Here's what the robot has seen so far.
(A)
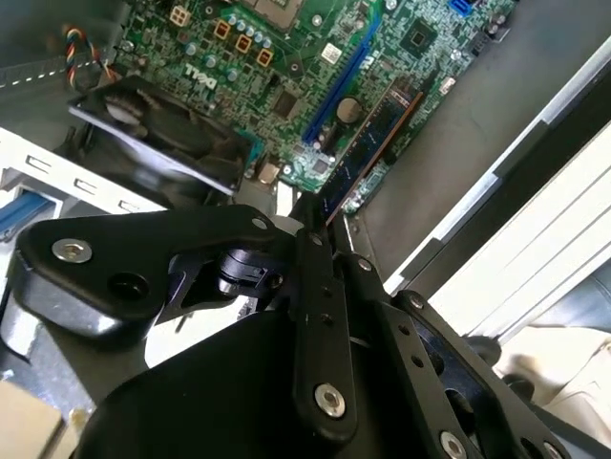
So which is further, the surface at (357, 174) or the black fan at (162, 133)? The black fan at (162, 133).
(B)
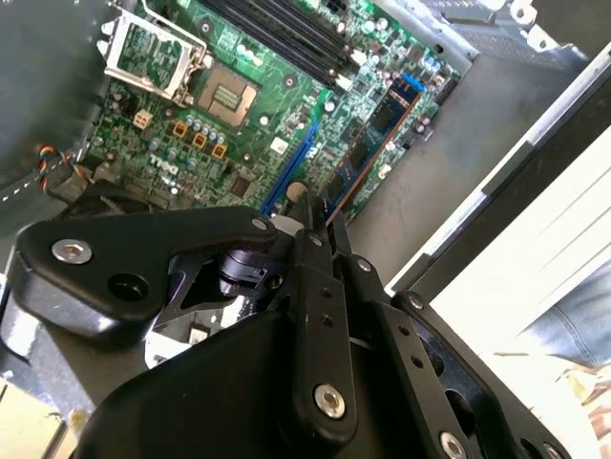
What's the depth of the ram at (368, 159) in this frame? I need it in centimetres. 13.4cm.
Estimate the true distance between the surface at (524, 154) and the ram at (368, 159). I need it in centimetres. 10.3cm.
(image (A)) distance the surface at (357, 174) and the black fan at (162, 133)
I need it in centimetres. 13.3cm.
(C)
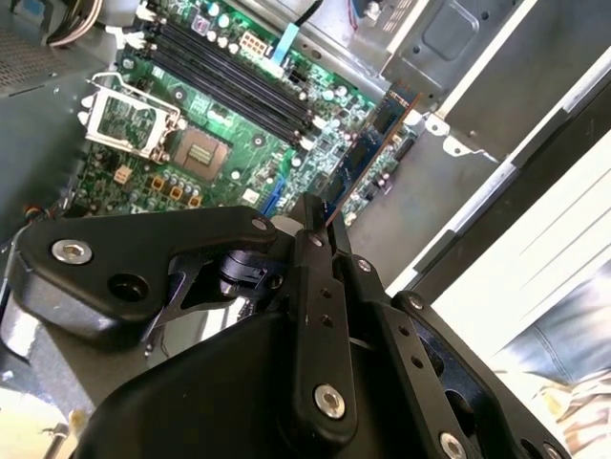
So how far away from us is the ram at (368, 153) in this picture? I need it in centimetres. 13.5cm.
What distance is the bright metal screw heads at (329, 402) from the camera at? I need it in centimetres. 6.3cm.
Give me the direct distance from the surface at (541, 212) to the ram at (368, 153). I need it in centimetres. 34.9cm.
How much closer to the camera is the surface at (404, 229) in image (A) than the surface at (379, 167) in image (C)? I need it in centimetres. 6.2cm.
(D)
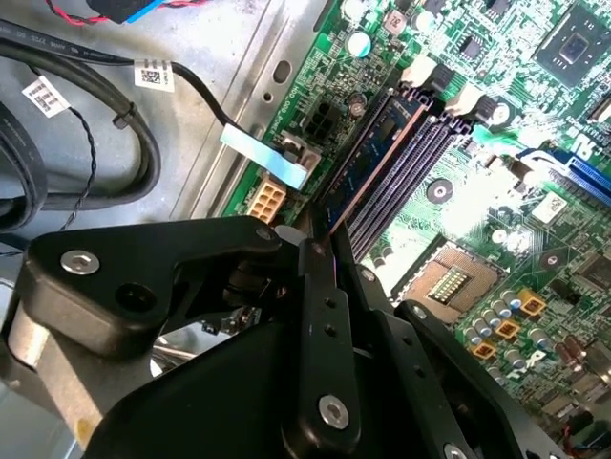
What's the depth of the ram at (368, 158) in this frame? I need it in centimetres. 13.2cm.
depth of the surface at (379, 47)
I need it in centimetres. 14.0cm.
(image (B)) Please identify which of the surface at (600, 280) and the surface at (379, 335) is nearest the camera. The surface at (379, 335).
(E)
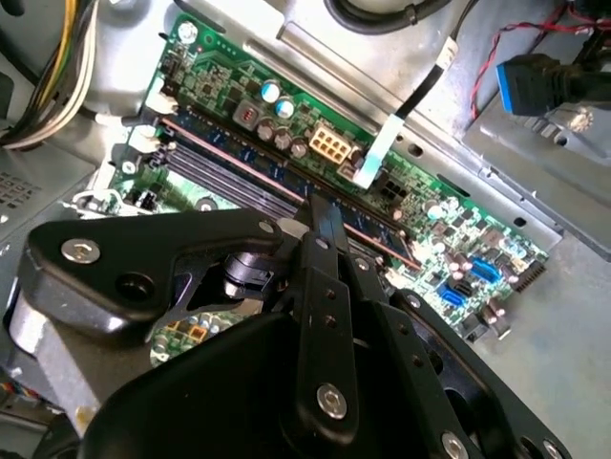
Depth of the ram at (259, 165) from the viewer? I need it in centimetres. 16.7cm.
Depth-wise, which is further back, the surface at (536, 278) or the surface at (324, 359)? The surface at (536, 278).
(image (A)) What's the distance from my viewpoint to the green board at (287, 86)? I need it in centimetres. 31.2cm.
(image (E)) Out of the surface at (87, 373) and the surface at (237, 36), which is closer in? The surface at (87, 373).
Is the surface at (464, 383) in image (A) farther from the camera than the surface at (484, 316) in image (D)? No.
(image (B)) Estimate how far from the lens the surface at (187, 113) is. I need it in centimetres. 32.1cm.
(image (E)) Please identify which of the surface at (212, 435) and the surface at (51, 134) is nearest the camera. The surface at (212, 435).
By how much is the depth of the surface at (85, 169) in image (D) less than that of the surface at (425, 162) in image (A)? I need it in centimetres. 13.0cm.
